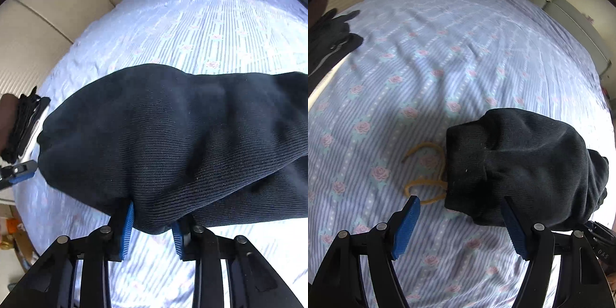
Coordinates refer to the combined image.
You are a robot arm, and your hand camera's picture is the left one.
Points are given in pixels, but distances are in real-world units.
What distance separates pixel (34,131) from pixel (196,199)?
approx. 50.3 cm

How far off is pixel (95,65) from whoever took this picture?
approx. 34.5 cm

Is pixel (34,131) less than 70 cm from the camera?
yes

Out of pixel (116,234) and pixel (40,76), which is closer in?
pixel (116,234)

i need the depth for pixel (129,51)
approx. 29.6 cm

Distance between pixel (116,234) and pixel (129,51) please
approx. 37.9 cm

